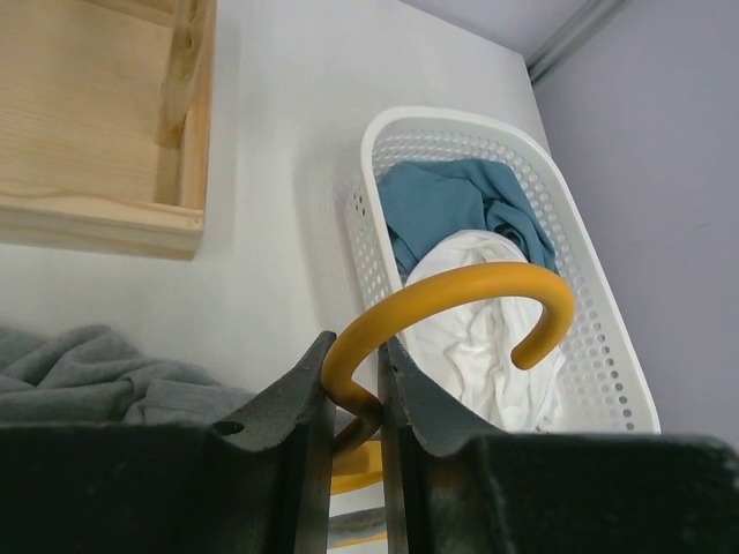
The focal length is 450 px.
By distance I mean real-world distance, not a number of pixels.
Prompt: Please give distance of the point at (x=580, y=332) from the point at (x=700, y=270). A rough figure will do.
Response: Roughly 176 millimetres.

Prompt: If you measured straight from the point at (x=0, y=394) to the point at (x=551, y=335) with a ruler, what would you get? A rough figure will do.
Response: ~253 millimetres

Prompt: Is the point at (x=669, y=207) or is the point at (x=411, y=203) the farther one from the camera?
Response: Probably the point at (x=669, y=207).

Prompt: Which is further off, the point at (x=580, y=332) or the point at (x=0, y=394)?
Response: Farther: the point at (x=580, y=332)

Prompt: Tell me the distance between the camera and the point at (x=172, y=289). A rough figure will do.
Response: 325 millimetres, roughly.

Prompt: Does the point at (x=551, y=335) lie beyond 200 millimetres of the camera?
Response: no

